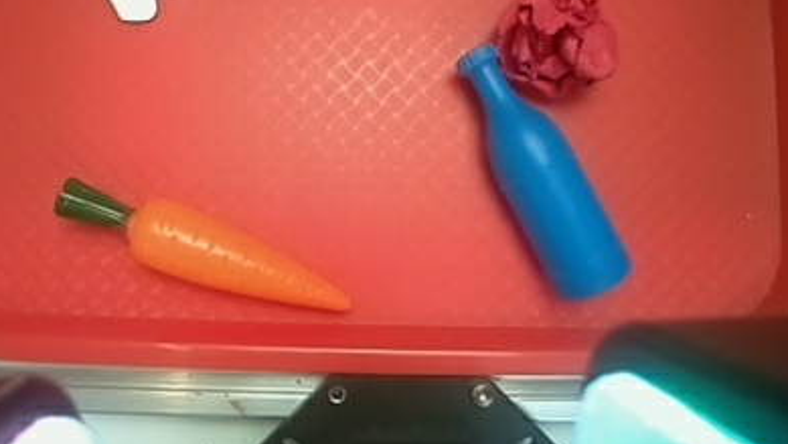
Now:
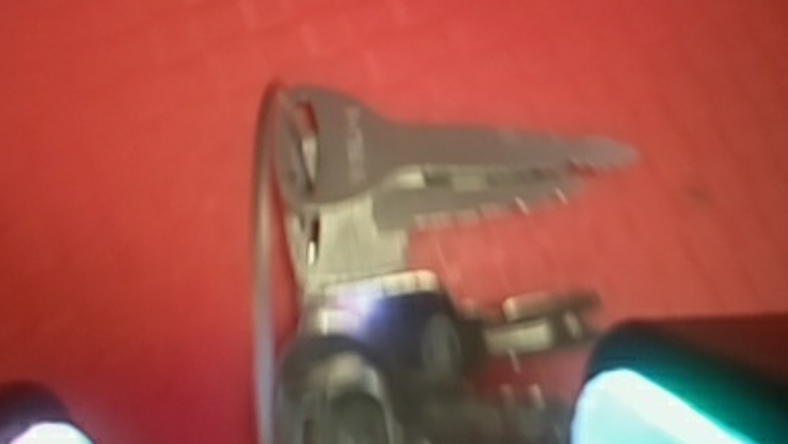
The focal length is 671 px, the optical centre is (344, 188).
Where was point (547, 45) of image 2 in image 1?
out of view
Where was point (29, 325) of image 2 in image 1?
out of view
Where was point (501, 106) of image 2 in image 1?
out of view
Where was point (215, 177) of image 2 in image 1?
out of view
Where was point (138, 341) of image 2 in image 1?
out of view
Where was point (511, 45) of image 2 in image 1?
out of view
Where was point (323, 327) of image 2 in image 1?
out of view
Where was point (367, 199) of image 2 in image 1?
out of view
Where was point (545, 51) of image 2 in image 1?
out of view
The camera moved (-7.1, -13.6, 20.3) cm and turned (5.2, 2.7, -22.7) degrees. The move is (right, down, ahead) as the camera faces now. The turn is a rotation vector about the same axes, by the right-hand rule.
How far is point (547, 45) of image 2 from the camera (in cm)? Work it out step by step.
In image 1: out of view, so can't triangulate
Depth ≈ 11.8 cm
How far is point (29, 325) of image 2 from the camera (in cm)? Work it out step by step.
In image 1: out of view, so can't triangulate
Depth ≈ 10.0 cm
